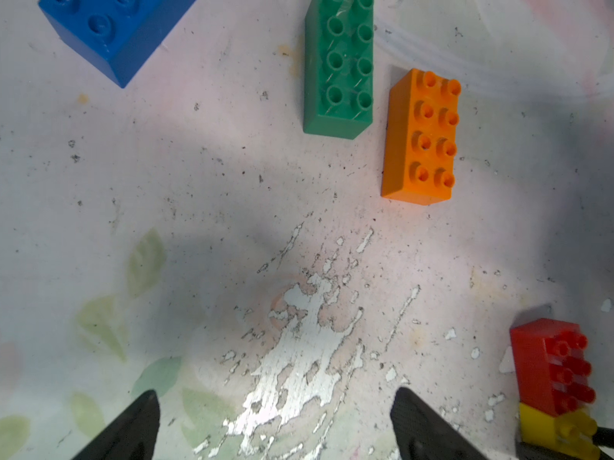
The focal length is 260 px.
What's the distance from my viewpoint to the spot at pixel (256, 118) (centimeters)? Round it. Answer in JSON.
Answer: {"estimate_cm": 14}
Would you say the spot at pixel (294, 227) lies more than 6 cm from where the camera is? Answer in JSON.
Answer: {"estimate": true}
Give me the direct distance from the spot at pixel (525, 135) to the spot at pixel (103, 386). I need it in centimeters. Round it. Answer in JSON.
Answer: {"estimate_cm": 30}
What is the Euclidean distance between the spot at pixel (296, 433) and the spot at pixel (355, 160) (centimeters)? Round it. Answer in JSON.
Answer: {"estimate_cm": 15}
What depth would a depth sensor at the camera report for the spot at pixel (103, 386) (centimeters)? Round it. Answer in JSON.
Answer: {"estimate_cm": 11}
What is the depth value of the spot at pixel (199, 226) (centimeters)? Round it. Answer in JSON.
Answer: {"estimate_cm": 13}
